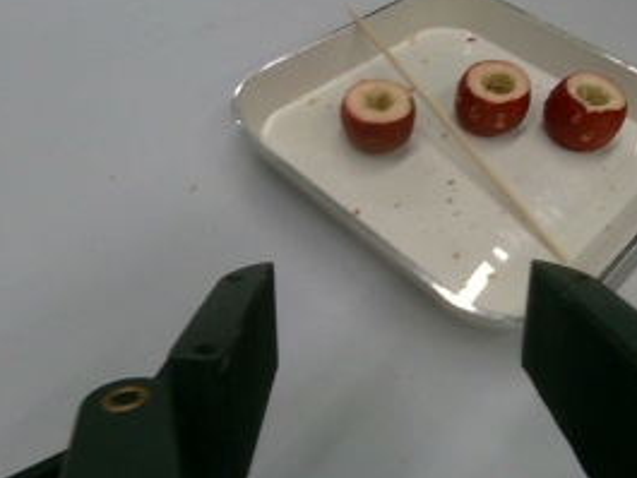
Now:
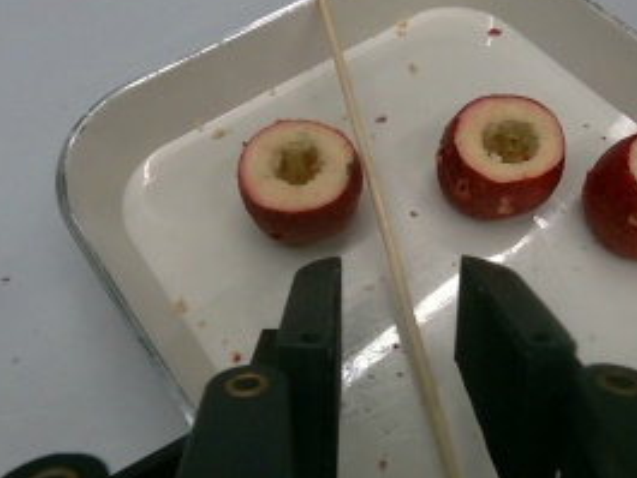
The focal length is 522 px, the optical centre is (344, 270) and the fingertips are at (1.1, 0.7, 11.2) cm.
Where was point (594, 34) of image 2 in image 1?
[533, 35]
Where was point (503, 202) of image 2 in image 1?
[499, 118]
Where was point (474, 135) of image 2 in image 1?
[477, 81]
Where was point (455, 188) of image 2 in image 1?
[470, 113]
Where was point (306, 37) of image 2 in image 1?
[353, 47]
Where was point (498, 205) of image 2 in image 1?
[496, 121]
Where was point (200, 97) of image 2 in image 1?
[299, 79]
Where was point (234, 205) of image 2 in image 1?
[332, 136]
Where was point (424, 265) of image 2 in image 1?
[456, 160]
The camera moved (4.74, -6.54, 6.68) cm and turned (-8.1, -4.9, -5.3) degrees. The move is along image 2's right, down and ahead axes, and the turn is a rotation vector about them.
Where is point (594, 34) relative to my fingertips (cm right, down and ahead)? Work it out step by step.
Match in image 1: (533, 35)
Lens distortion: small
Corrected for the turn = (533, 35) rotated by (8.1, 4.9, 5.3) degrees = (630, -49)
Shift in y = -49 - 34 = -83 px
Pixels from centre = -49 - 270 = -319 px
Depth = (focal length * move down - pixels from centre * move ahead) / shift = (522 * (-6.54) - (-319) * 6.68) / (-83) = (-3413.88 - (-2130.92)) / (-83) = -1282.96 / (-83) = 15.5 cm
Right of the camera = (x - centre x) * depth / focal length = (594 - 344) * 15.5 / 522 = 7.4 cm
Down from the camera = (y - centre y) * depth / focal length = (34 - 270) * 15.5 / 522 = -7.0 cm
Offset = (right, down, depth) - fingertips = (7.4, -7.0, 15.5) - (1.1, 0.7, 11.2) = (6.3, -7.7, 4.3) cm
Would the fingertips close on that exact spot? no
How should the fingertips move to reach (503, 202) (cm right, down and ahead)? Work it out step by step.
Match in image 1: (499, 118)
Lens distortion: small
Corrected for the turn = (499, 118) rotated by (8.1, 4.9, 5.3) degrees = (577, 46)
Shift in y = 46 - 202 = -156 px
Pixels from centre = 46 - 270 = -224 px
Depth = (focal length * move down - pixels from centre * move ahead) / shift = (522 * (-6.54) - (-224) * 6.68) / (-156) = (-3413.88 - (-1496.32)) / (-156) = -1917.56 / (-156) = 12.3 cm
Right of the camera = (x - centre x) * depth / focal length = (503 - 344) * 12.3 / 522 = 3.7 cm
Down from the camera = (y - centre y) * depth / focal length = (202 - 270) * 12.3 / 522 = -1.6 cm
Offset = (right, down, depth) - fingertips = (3.7, -1.6, 12.3) - (1.1, 0.7, 11.2) = (2.6, -2.3, 1.1) cm
Would the fingertips close on that exact spot? no
